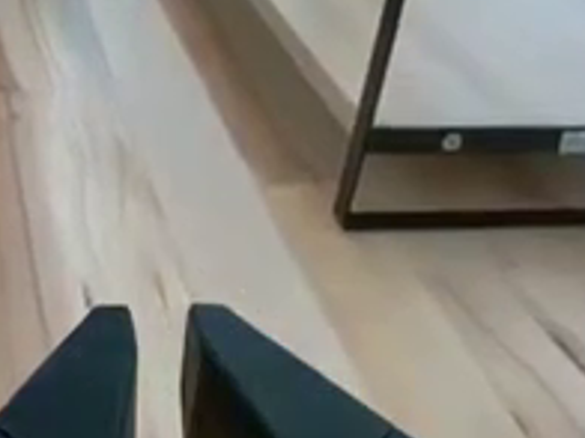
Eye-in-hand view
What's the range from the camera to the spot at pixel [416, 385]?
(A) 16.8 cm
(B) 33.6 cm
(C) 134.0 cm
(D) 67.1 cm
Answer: B
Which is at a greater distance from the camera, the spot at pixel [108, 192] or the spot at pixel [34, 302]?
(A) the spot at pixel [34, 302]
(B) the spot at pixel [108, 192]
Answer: B
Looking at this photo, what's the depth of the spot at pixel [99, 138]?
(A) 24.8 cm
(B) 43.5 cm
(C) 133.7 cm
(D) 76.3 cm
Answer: B
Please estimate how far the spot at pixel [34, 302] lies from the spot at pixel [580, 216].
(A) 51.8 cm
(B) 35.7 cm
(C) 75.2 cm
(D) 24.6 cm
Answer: D
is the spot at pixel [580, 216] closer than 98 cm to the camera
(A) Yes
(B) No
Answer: A
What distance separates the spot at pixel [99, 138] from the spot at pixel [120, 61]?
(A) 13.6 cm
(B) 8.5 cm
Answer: B
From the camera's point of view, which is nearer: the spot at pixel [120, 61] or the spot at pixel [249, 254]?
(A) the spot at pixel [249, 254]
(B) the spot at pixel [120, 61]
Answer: A
